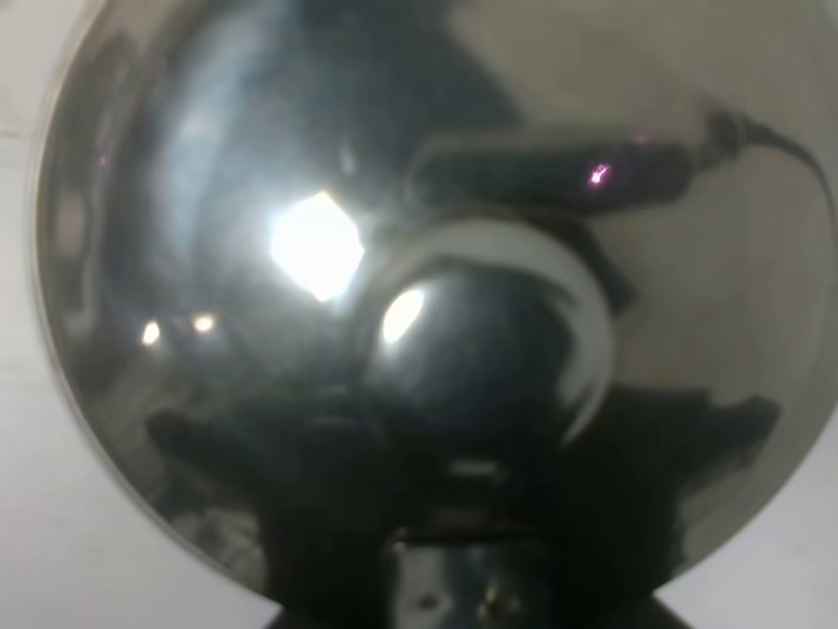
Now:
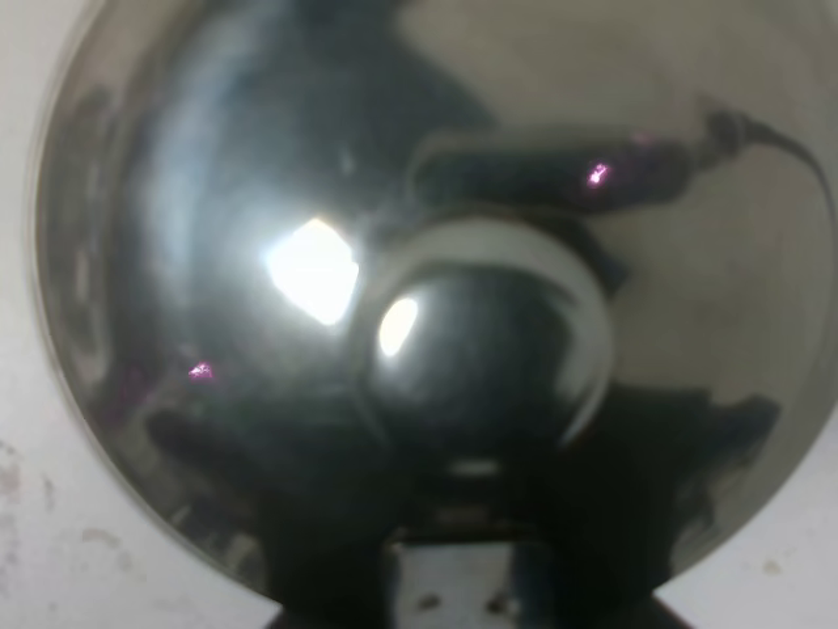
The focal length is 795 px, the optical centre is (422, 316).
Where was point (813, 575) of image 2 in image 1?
out of view
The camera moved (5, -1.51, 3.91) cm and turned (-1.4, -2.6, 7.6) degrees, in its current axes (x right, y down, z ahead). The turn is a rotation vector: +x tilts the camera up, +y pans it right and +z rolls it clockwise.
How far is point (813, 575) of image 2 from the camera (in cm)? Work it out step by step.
In image 1: out of view, so can't triangulate
Depth ≈ 20.9 cm
